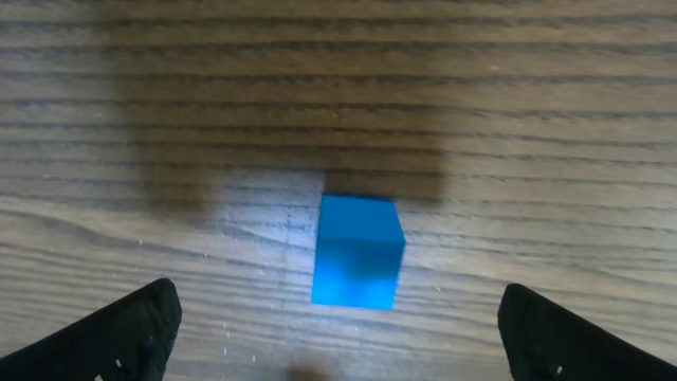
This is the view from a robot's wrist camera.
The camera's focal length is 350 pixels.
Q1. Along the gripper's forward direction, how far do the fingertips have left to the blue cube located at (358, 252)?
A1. 7 mm.

